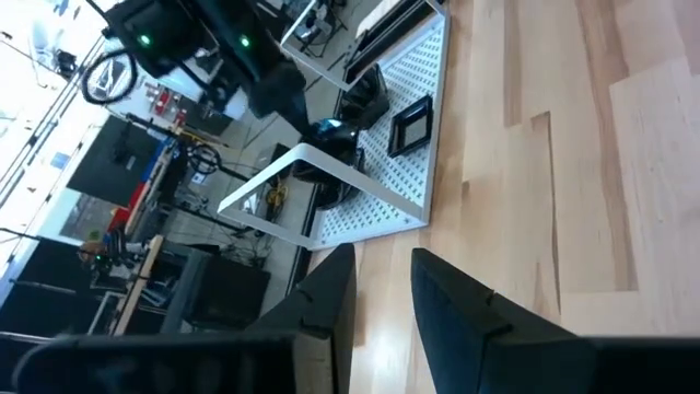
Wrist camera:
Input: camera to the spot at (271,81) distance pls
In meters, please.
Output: 0.35 meters
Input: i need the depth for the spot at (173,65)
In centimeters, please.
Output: 38 centimeters
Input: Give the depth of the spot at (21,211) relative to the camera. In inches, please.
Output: 139 inches
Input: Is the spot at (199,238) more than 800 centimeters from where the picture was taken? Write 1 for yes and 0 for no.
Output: 0
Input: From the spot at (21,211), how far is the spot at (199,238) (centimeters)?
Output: 181 centimeters
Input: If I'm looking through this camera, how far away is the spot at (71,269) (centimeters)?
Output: 326 centimeters
